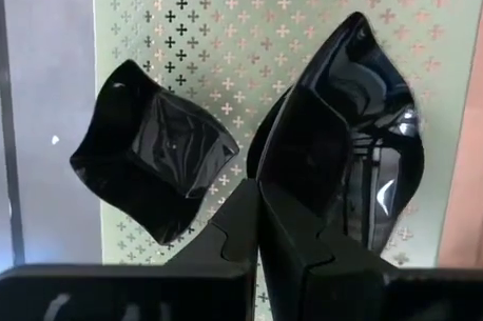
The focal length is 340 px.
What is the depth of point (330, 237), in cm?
6.9
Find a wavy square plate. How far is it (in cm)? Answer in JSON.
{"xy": [155, 152], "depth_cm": 20.9}
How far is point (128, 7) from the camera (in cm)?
22.5
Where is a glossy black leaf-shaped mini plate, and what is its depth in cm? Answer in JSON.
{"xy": [354, 104], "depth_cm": 16.2}
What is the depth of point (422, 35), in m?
0.173
